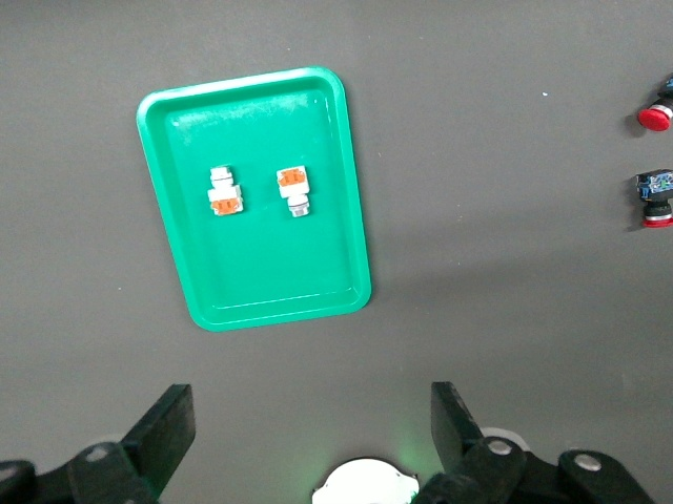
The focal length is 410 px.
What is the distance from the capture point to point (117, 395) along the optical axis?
0.66m

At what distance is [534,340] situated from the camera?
63.9 centimetres

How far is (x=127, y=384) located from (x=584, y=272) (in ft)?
2.40

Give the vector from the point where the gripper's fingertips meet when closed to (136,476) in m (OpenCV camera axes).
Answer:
(-0.037, -0.011, -0.070)

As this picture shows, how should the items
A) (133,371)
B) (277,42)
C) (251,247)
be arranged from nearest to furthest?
1. (277,42)
2. (251,247)
3. (133,371)

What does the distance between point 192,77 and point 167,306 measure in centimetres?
32.7

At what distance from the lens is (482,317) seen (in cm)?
62.6

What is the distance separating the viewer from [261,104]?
0.53 meters

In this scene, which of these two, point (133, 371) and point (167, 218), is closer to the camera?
point (167, 218)

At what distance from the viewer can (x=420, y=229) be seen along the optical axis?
1.913ft

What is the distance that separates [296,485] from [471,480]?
2.402 ft

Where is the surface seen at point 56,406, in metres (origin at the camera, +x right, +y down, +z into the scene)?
(-0.464, 0.247, 0.661)

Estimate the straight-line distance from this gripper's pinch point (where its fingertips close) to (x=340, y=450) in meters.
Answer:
0.60

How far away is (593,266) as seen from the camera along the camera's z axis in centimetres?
60.4

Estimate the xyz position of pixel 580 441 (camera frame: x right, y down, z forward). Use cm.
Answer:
(41.7, 32.1, 69.8)

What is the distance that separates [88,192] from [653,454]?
1.01 meters

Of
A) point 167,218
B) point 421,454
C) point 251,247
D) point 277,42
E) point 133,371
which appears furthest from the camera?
point 421,454

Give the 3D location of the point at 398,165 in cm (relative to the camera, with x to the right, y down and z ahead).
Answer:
(8.0, -12.5, 55.6)

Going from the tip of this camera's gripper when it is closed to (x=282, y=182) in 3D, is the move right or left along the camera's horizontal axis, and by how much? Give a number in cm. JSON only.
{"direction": "left", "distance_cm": 6.4}

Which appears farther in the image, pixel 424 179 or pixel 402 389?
pixel 402 389

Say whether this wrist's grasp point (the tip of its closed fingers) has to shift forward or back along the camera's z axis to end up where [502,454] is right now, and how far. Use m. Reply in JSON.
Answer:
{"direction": "back", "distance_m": 0.063}

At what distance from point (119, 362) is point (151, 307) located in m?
0.12

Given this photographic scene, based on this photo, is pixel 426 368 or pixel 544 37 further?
pixel 426 368

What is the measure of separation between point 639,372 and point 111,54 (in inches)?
35.76

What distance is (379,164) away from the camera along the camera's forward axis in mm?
556

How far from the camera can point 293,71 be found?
499mm

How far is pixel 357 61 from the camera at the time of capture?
51.7 cm
